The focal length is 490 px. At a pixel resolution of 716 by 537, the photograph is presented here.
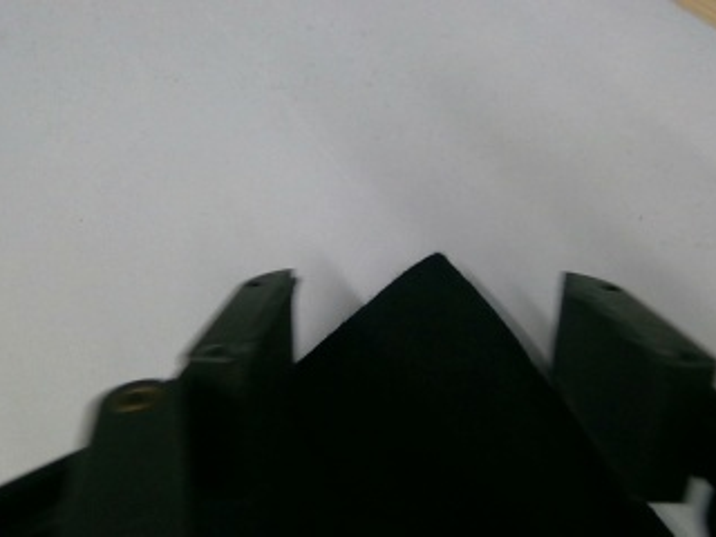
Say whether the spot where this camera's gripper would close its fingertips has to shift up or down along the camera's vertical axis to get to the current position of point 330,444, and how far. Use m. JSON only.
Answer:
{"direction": "down", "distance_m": 0.023}

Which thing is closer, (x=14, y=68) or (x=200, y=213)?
(x=200, y=213)

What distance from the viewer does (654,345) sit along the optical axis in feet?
0.213

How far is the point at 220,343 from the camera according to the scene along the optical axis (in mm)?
70

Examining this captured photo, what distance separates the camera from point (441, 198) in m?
0.127

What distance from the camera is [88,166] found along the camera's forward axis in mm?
147

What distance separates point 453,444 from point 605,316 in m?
0.034

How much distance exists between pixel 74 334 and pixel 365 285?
2.90 inches

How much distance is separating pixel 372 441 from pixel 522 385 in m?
0.029

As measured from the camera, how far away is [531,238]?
11.9 cm

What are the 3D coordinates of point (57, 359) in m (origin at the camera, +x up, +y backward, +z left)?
(-0.022, -0.121, 0.074)

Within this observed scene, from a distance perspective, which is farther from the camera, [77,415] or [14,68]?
[14,68]

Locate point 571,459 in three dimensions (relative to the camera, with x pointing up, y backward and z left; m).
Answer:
(-0.033, -0.081, -0.037)

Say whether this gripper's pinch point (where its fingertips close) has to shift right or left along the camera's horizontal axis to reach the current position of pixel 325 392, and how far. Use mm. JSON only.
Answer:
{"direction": "left", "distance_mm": 19}

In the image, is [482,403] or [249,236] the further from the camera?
[249,236]

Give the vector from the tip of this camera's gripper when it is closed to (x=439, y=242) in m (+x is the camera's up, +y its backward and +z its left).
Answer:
(0.015, -0.010, -0.007)

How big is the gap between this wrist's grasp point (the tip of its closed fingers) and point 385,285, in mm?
10

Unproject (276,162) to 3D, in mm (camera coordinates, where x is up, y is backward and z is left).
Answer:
(30, -139, 23)

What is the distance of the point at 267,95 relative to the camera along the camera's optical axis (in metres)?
0.151

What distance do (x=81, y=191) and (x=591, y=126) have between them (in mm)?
146

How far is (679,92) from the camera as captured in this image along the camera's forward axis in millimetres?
133

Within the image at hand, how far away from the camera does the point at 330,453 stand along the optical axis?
88 mm

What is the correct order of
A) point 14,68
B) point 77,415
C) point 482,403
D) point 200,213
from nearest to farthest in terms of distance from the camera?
1. point 482,403
2. point 77,415
3. point 200,213
4. point 14,68

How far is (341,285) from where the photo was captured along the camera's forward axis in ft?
0.394

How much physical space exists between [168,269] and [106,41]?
0.318 feet

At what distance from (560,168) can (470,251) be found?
35 mm

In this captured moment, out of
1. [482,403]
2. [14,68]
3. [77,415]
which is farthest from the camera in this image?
[14,68]
